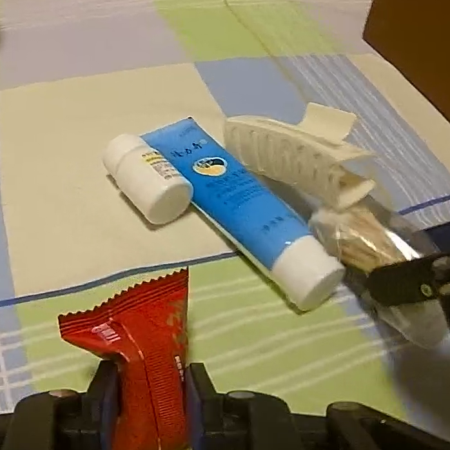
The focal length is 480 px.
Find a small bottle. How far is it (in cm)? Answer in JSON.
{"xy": [155, 186], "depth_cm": 22.6}
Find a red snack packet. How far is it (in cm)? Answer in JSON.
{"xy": [136, 329], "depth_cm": 15.2}
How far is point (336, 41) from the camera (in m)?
0.39
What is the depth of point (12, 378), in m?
0.19
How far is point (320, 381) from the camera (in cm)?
19.3
